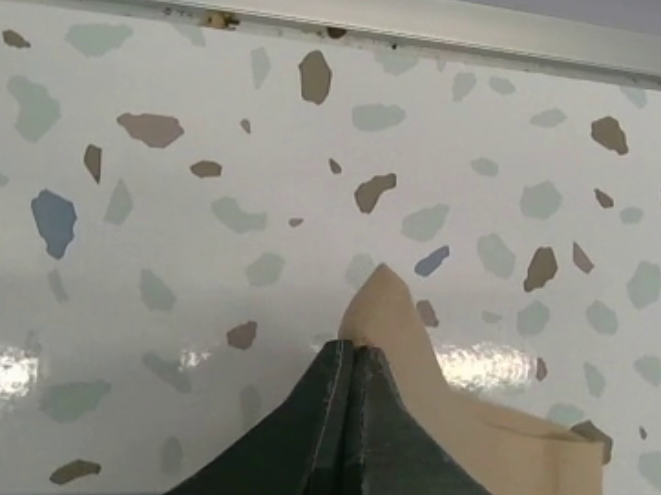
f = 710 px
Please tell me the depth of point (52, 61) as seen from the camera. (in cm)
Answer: 24.2 cm
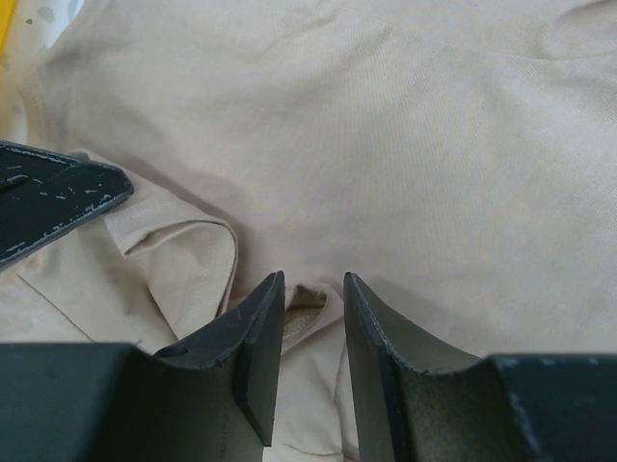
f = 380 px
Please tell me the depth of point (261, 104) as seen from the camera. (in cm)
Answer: 18.1 cm
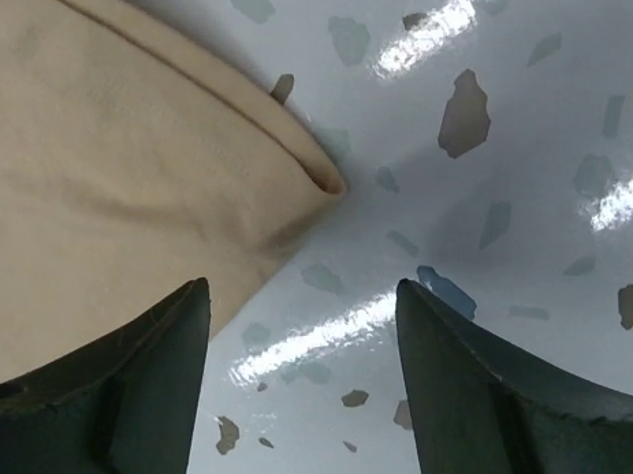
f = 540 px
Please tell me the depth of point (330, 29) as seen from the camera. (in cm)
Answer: 14.6 cm
